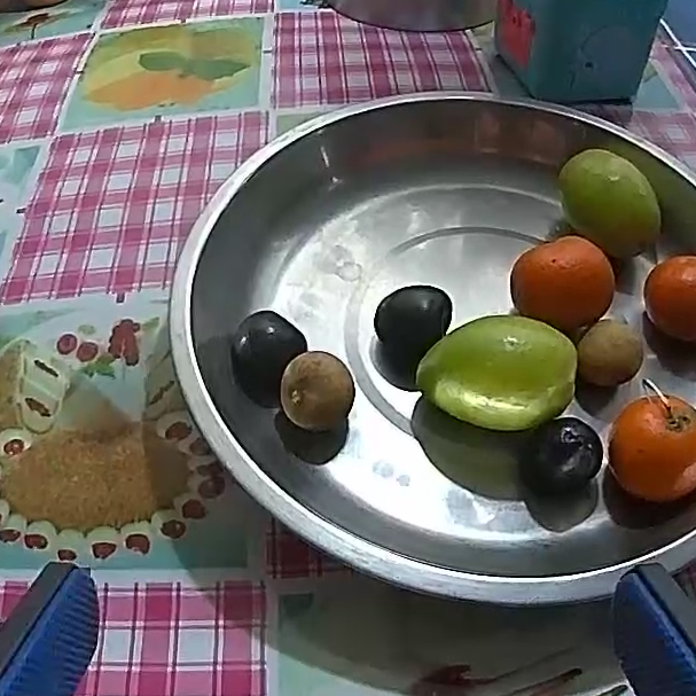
Which of the green fruit at (x=497, y=370) or the steel bowl at (x=432, y=189) would need the larger backdrop to be photographed in full? The steel bowl.
If someone claimed the steel bowl at (x=432, y=189) is larger than the green fruit at (x=497, y=370), would they be in error? No.
Nudging the green fruit at (x=497, y=370) so it sits further from the image's vertical centre line means moving it which way, right or left? Right.
